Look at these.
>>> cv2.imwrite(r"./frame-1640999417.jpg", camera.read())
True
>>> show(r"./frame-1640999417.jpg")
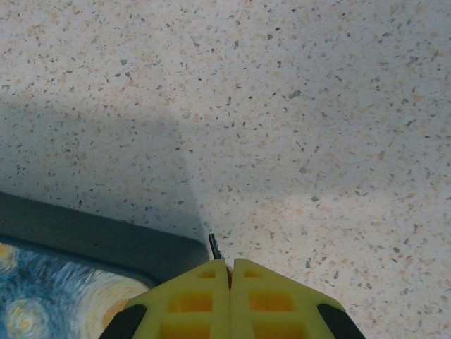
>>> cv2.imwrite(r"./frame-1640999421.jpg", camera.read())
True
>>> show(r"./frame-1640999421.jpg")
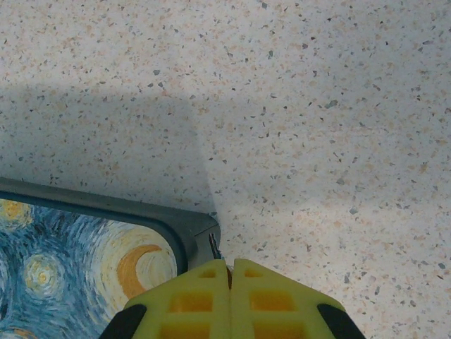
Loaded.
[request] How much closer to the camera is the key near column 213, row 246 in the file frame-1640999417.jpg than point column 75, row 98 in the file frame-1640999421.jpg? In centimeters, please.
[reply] 2.6 centimeters
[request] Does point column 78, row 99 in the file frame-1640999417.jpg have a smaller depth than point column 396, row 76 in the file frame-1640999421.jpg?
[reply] no
